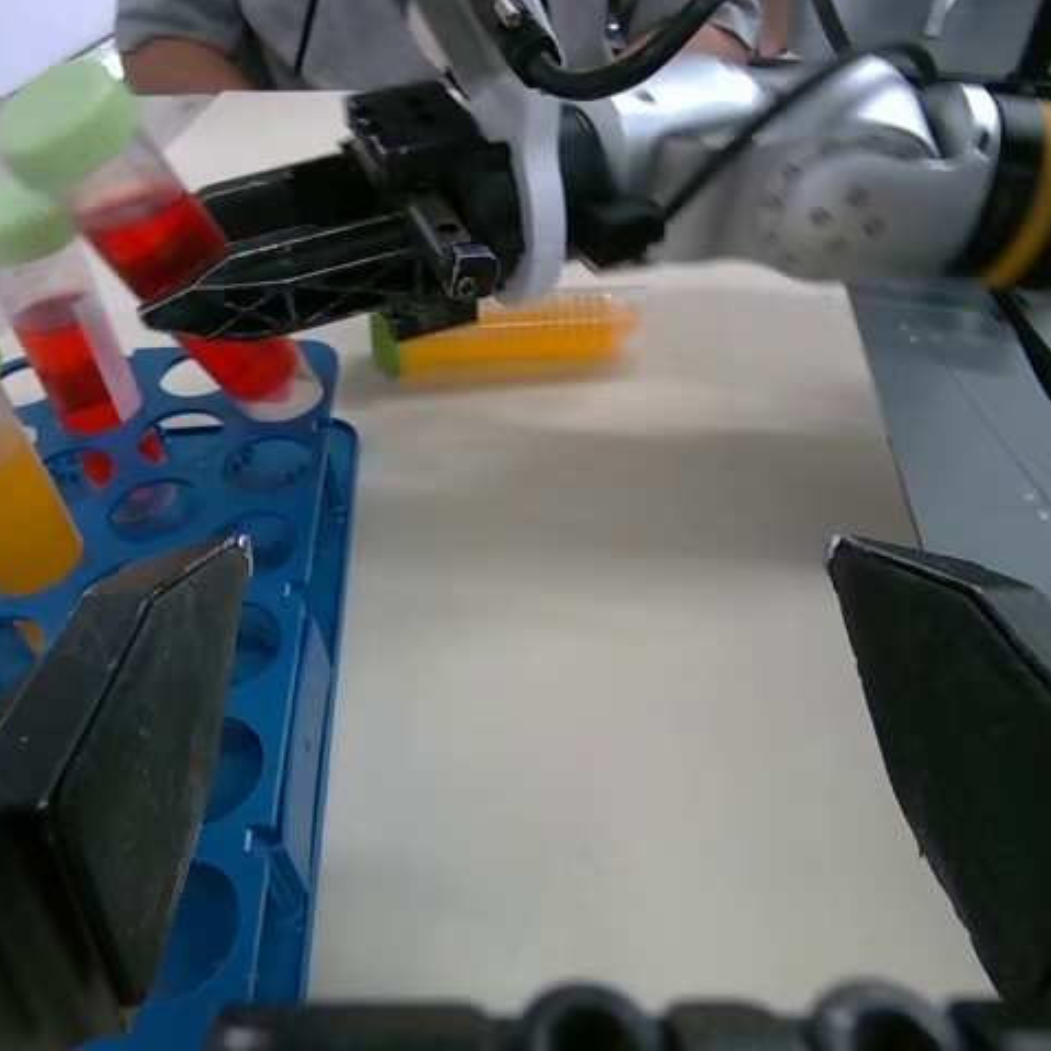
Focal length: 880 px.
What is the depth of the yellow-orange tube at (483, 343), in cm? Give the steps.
Actual size: about 10.9 cm
Edge pixels: (375, 352), (634, 331)
Size in the image = sqrt((634 - 375)^2 + (352 - 331)^2) = 260 px
Distance from the camera = focal length * actual size / size in the image = 880 * 10.9 / 260 = 36.9 cm
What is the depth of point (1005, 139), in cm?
25.3
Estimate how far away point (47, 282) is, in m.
0.246
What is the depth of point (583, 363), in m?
0.368
